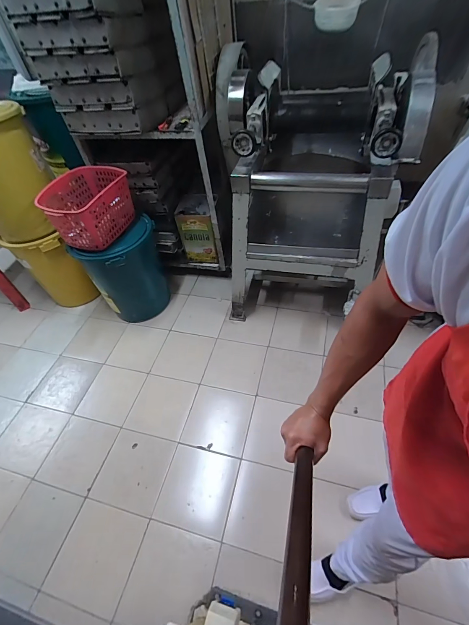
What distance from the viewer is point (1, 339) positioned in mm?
1889

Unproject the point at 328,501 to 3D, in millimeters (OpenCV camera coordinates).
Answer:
(375, 750, 1196)

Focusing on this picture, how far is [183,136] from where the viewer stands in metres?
1.341

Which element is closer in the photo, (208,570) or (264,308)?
(208,570)

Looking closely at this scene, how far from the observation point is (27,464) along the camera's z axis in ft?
4.471

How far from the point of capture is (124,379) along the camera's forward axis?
162.6cm

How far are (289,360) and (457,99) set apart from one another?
165.7cm

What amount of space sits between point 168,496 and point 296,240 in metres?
1.259

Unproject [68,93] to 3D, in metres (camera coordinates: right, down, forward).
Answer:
(-0.697, -0.919, 1.263)

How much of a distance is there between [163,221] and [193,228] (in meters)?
0.184

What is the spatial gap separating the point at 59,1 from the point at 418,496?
1744 mm

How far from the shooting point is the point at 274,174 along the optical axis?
3.947ft

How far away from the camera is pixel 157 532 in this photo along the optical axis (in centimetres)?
117.0

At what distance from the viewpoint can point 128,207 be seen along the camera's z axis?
157.1 cm

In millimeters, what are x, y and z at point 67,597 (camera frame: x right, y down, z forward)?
(-591, 1006, 1062)

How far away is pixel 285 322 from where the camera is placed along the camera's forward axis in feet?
5.838

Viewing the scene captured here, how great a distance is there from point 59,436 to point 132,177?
1351mm

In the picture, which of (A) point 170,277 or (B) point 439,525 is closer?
(B) point 439,525

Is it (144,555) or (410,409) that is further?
(144,555)

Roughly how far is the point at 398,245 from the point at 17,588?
158.9cm

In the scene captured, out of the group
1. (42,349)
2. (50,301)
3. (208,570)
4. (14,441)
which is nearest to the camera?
(208,570)

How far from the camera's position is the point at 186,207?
5.980ft

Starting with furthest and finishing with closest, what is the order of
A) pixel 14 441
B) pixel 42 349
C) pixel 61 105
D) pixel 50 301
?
pixel 50 301 > pixel 42 349 > pixel 14 441 > pixel 61 105
